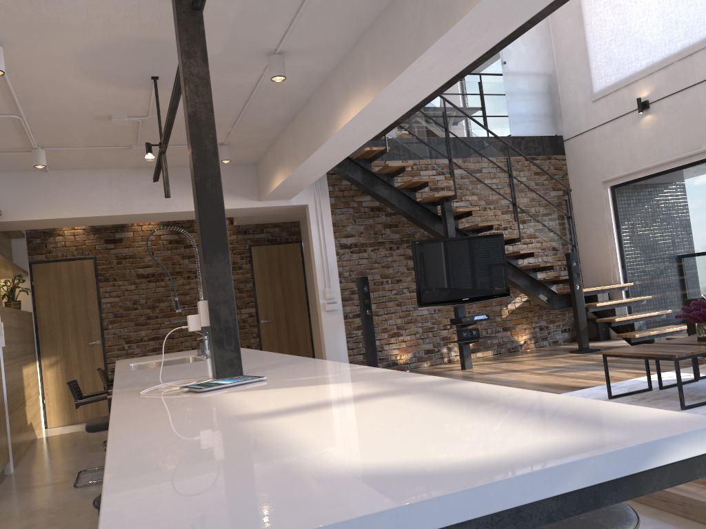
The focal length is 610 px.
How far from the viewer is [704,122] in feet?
22.1

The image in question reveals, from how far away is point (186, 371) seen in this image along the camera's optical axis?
278 cm

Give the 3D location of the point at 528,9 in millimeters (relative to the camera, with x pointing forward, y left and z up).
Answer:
(2936, -843, 1268)

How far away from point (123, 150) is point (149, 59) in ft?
7.14

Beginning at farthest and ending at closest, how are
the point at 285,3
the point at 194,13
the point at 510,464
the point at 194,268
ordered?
the point at 194,268
the point at 285,3
the point at 194,13
the point at 510,464

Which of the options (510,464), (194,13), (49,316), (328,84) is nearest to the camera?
(510,464)

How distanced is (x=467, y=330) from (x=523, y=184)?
1907 mm

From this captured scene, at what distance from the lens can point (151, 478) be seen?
2.98ft

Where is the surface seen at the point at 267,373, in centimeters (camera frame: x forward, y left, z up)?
(224, 31, -37)

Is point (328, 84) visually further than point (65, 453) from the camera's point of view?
No

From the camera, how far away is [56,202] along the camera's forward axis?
6.37 m

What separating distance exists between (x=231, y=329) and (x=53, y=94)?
10.1ft

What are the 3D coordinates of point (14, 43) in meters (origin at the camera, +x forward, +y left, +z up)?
(3.57, 1.97, 1.35)

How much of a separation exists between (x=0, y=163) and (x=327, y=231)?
3493mm

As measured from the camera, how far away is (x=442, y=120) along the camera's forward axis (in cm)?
699

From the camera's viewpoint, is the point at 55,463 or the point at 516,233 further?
the point at 516,233

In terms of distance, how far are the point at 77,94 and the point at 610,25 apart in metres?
6.54

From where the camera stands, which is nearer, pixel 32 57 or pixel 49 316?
pixel 32 57

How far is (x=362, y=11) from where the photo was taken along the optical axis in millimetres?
3693

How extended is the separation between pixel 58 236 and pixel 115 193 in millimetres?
1902

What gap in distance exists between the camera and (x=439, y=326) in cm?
784

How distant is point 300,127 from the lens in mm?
5440

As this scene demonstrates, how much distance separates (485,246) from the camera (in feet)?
23.2
